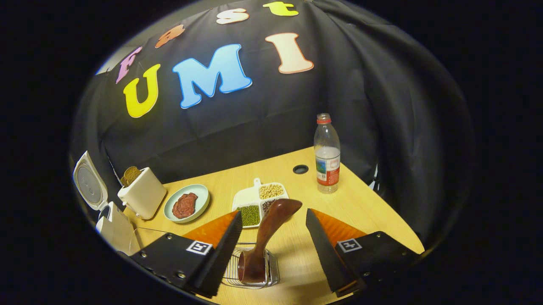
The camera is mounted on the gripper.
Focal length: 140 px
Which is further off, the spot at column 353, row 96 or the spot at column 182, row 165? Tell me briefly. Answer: The more distant is the spot at column 182, row 165.
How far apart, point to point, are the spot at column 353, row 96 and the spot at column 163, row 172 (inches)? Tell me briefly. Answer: It comes to 44.2 in.
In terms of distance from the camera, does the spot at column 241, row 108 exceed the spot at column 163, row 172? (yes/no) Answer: No.
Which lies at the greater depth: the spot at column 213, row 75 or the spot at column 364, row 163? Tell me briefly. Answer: Probably the spot at column 364, row 163.
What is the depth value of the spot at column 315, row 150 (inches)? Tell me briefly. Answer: Depth: 11.8 in.
